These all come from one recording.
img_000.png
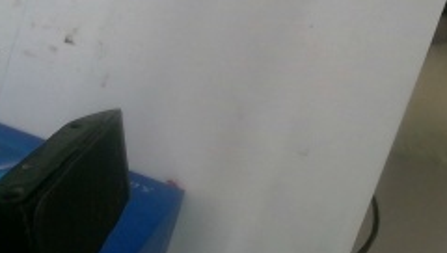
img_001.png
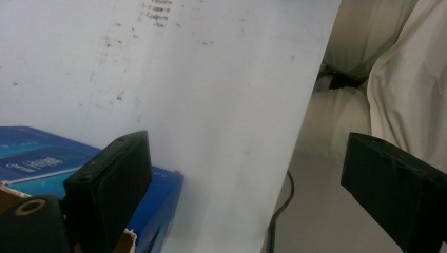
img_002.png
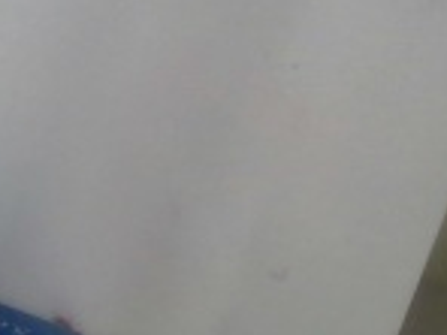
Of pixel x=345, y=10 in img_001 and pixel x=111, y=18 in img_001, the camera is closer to pixel x=111, y=18 in img_001.
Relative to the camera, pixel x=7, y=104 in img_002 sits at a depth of 29.5cm.
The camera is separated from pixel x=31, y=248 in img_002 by 29.6cm.
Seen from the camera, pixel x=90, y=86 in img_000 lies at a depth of 31.3cm.
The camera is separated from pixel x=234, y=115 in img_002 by 29.5cm.
